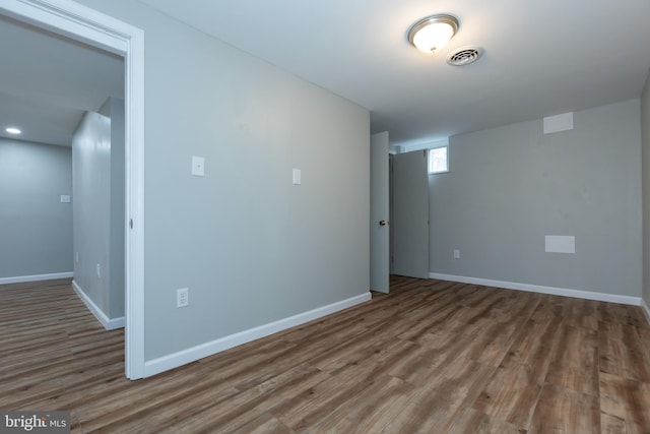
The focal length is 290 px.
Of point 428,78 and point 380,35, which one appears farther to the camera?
point 428,78

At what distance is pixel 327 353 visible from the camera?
2.06 meters

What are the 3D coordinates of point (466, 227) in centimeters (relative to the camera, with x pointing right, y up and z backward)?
(218, -16, -444)

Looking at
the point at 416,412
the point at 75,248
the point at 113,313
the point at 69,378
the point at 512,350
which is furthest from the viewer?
the point at 75,248

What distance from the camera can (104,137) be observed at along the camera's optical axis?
9.16 ft

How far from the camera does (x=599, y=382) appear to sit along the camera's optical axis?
1.68m

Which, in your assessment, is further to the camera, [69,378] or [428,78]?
[428,78]

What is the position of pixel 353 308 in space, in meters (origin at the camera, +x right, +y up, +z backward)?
(0.31, -0.99, -3.12)

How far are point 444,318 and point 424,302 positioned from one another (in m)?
0.56

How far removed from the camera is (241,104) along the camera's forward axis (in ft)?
7.27

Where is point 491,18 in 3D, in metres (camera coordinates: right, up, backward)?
(1.07, 1.27, -1.85)

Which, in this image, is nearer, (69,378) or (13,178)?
(69,378)

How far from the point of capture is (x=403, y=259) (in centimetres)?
500

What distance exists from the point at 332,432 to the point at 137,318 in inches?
49.7

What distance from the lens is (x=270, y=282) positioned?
95.0 inches

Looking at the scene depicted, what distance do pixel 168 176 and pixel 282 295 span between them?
132 cm

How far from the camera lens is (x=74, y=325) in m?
2.62

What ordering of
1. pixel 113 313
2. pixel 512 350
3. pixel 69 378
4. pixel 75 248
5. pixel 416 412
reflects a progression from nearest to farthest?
pixel 416 412
pixel 69 378
pixel 512 350
pixel 113 313
pixel 75 248

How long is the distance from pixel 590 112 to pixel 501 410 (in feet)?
12.4

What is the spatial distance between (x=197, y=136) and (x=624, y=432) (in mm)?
2737

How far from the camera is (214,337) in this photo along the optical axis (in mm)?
2055

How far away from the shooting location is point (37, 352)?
2.07 metres

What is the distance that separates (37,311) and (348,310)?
325cm
